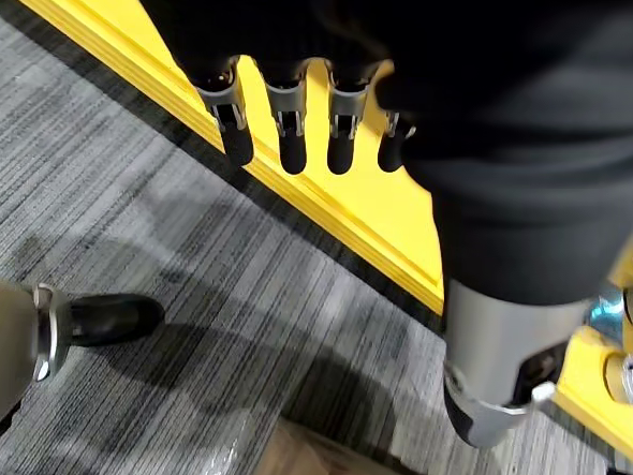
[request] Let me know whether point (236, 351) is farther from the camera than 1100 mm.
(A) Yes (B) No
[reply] B
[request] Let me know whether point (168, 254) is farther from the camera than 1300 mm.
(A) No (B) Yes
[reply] A
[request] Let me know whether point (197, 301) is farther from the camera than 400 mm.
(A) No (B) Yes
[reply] B
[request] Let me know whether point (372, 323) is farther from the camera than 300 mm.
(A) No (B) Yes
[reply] B
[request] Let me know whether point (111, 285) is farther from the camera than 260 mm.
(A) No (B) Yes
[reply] B
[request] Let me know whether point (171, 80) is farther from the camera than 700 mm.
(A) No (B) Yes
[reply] A
